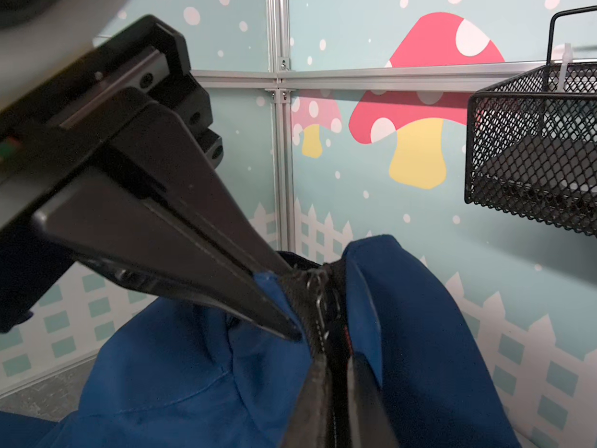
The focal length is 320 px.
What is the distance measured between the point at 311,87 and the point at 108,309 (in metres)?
0.55

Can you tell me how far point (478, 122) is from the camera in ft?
0.72

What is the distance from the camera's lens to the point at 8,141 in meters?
0.10

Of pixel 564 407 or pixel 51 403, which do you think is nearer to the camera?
pixel 564 407

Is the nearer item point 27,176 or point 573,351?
point 27,176

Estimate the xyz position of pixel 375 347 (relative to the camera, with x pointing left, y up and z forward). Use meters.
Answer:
(-0.022, -0.032, 0.092)

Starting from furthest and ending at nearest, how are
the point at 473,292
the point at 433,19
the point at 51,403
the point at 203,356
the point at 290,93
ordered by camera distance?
the point at 290,93 > the point at 51,403 > the point at 473,292 > the point at 433,19 > the point at 203,356

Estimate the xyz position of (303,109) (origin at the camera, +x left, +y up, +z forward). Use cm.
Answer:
(-1.4, 23.5, 69.0)

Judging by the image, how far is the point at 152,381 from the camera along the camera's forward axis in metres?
0.16

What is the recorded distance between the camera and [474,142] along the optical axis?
22.8 centimetres

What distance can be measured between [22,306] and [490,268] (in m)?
0.47

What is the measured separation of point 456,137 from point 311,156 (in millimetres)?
344

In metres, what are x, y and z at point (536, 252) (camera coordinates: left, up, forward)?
(-0.298, -0.033, 0.369)

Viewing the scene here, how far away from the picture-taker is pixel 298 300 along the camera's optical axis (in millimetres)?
101

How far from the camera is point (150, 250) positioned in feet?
0.32

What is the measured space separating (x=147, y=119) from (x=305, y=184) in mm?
651

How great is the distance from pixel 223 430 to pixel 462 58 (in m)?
0.45

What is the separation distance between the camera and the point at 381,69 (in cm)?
45.5

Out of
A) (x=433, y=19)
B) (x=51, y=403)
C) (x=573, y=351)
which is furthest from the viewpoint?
(x=51, y=403)

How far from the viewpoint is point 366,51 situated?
1.682 ft

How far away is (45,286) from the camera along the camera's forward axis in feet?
0.39

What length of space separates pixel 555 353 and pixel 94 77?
0.51 metres

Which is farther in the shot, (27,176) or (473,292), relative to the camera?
(473,292)
